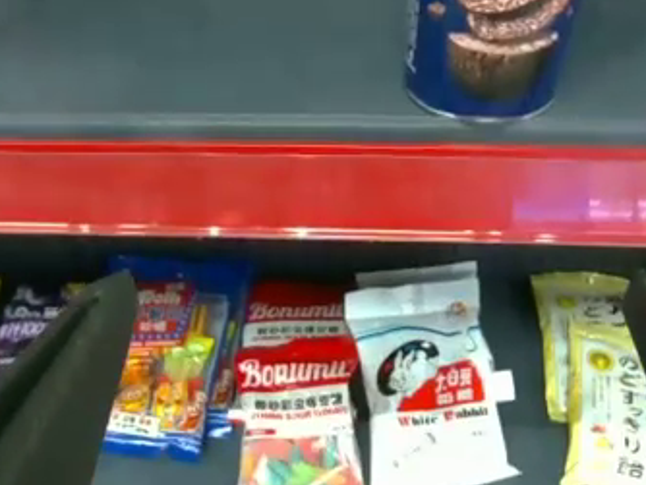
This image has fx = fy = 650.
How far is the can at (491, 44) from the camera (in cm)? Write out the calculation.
Real size ≈ 6.0 cm
Opposite edges: (409, 44), (565, 44)
Size in the image = 565 − 409 = 156 px
Distance = focal length × real size / size in the image = 650 × 6.0 / 156 = 25.0 cm
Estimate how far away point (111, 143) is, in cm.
26.9
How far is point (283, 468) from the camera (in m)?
0.610
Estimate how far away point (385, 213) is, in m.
0.275
